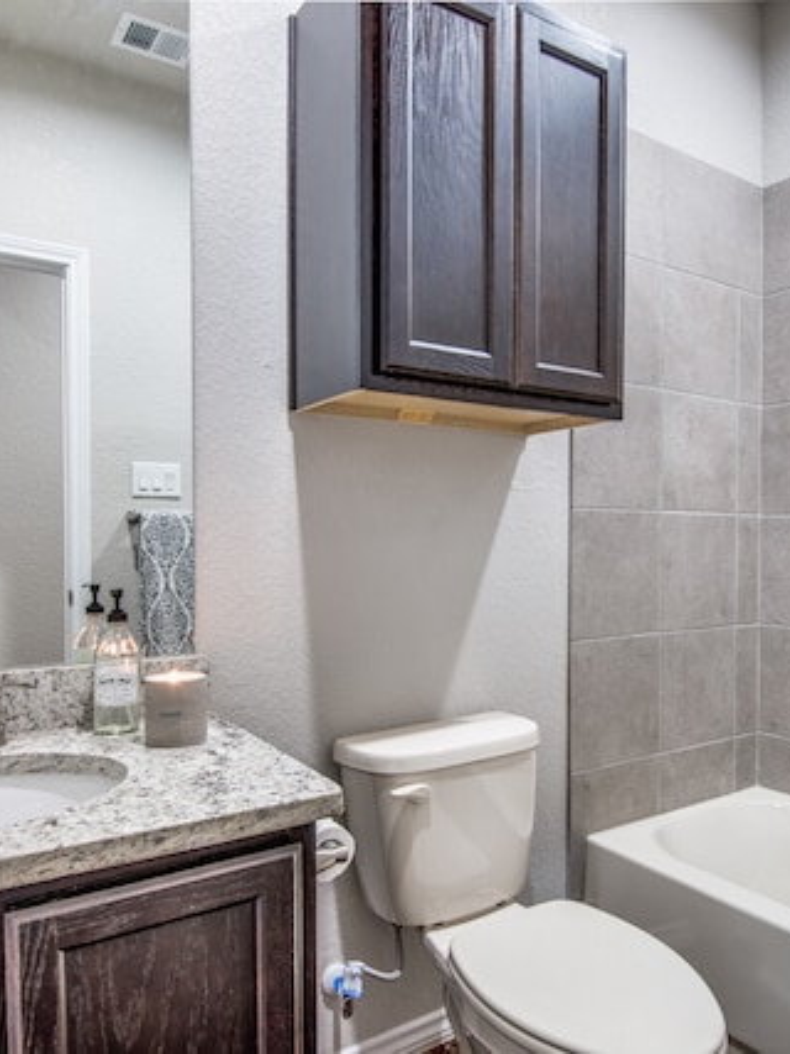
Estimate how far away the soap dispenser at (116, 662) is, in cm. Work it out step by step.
Edge pixels: (116, 588), (116, 735)
True span ≈ 23.7 cm
Span in pixels = 735 - 588 = 147 px
Focal length ≈ 820 px
Distance from the camera = focal length * true span / span in pixels = 820 * 23.7 / 147 = 132.2 cm
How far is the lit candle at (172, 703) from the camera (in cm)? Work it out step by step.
Edge pixels: (176, 668), (176, 748)
True span ≈ 12.2 cm
Span in pixels = 748 - 668 = 80 px
Distance from the camera = focal length * true span / span in pixels = 820 * 12.2 / 80 = 125.0 cm
